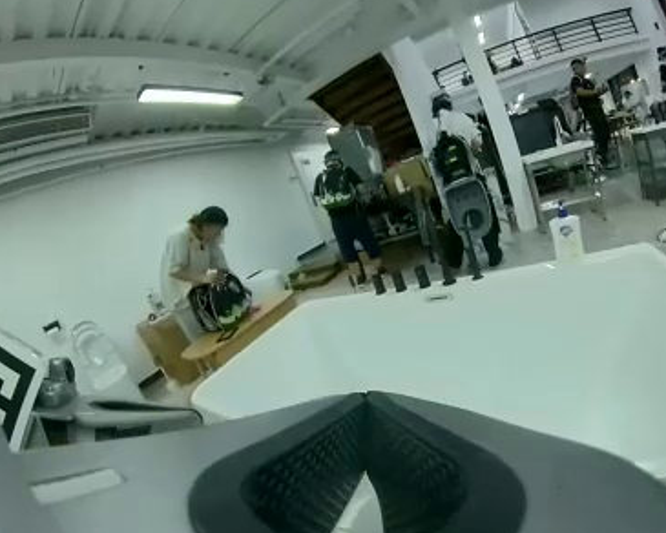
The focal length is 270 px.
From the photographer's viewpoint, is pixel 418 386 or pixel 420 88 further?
pixel 420 88

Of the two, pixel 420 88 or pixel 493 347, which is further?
pixel 420 88

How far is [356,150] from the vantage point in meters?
3.516

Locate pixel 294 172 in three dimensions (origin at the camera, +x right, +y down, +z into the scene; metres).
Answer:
(-0.742, -1.754, 5.064)

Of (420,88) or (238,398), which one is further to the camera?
(420,88)

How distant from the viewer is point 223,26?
1907 mm

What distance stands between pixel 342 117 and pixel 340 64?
121.2 centimetres

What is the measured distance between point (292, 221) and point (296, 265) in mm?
779

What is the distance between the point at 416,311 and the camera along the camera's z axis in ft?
3.166

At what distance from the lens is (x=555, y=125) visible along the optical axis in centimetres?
212.4

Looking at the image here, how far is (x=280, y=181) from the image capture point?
4776 millimetres

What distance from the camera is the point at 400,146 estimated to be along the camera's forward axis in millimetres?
4430

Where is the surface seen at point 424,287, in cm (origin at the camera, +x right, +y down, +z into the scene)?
(34.0, 8.0, 99.7)

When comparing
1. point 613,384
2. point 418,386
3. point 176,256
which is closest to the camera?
point 613,384

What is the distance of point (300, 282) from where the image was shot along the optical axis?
13.557 feet

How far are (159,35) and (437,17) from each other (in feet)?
8.837

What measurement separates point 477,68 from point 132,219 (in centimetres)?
414.3

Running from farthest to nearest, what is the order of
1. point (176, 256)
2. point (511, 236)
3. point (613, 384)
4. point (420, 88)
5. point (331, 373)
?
point (420, 88)
point (511, 236)
point (176, 256)
point (331, 373)
point (613, 384)

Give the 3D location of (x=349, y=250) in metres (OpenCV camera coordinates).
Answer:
(0.177, -0.170, 3.021)

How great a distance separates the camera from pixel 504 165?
2425 mm

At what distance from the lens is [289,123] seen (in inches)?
166.36

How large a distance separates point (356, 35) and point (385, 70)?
746mm

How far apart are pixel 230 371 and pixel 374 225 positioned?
2.762m
